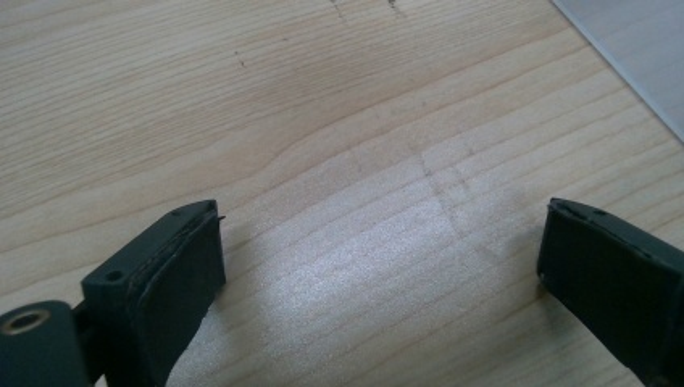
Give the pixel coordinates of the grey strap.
not visible

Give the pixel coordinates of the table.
(323, 121)

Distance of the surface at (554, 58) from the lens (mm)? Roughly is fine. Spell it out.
one hundred twenty-four millimetres

